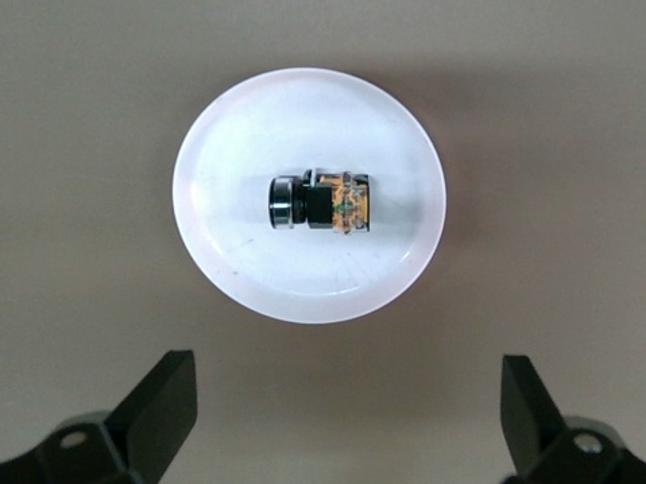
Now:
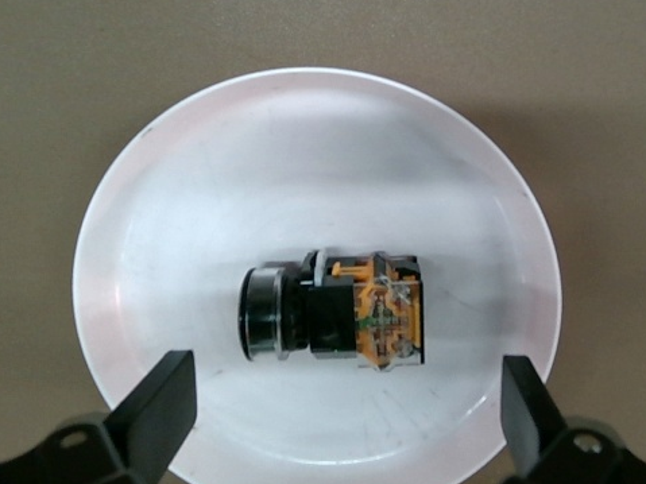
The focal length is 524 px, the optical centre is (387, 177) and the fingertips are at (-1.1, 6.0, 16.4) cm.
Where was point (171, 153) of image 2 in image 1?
[228, 111]
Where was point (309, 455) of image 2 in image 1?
[303, 290]
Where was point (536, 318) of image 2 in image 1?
[433, 213]
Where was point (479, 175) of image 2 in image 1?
[404, 131]
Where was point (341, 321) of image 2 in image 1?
[325, 207]
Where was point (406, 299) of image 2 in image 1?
[360, 196]
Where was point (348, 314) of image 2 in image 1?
[328, 203]
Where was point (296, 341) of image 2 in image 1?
[299, 218]
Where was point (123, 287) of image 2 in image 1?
[196, 189]
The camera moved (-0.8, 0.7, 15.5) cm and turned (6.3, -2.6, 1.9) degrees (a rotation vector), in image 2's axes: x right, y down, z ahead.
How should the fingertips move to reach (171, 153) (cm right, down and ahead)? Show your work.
Same point in image 1: (228, 111)
Lens distortion: small
With the camera's turn undone = (228, 111) rotated by (-6.3, 2.6, -1.9) degrees = (254, 174)
Shift in x = 254 - 171 = 83 px
Pixels from centre = 254 - 387 = -133 px
Depth = (focal length · move right - pixels from centre · move ahead) / shift = (524 · (-0.8) - (-133) · 15.5) / 83 = (-419.2 - (-2061.5)) / 83 = 1642.3 / 83 = 19.8 cm
Right of the camera = (x - centre x) · depth / focal length = (171 - 387) · 19.8 / 524 = -8.2 cm
Down from the camera = (y - centre y) · depth / focal length = (153 - 177) · 19.8 / 524 = -0.9 cm
Offset = (right, down, depth) - fingertips = (-8.2, -0.9, 19.8) - (-1.1, 6.0, 16.4) = (-7.1, -6.9, 3.4) cm
Would closing now pinch that exact spot? no
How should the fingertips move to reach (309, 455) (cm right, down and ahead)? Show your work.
Same point in image 1: (303, 290)
Lens distortion: small
With the camera's turn undone = (303, 290) rotated by (-6.3, 2.6, -1.9) degrees = (330, 354)
Shift in y = 354 - 455 = -101 px
Pixels from centre = 354 - 177 = 177 px
Depth = (focal length · move down - pixels from centre · move ahead) / shift = (524 · 0.7 - 177 · 15.5) / (-101) = (366.8 - 2743.5) / (-101) = -2376.7 / (-101) = 23.5 cm
Right of the camera = (x - centre x) · depth / focal length = (309 - 387) · 23.5 / 524 = -3.5 cm
Down from the camera = (y - centre y) · depth / focal length = (455 - 177) · 23.5 / 524 = 12.5 cm
Offset = (right, down, depth) - fingertips = (-3.5, 12.5, 23.5) - (-1.1, 6.0, 16.4) = (-2.4, 6.5, 7.1) cm
Would closing now pinch that exact spot? no
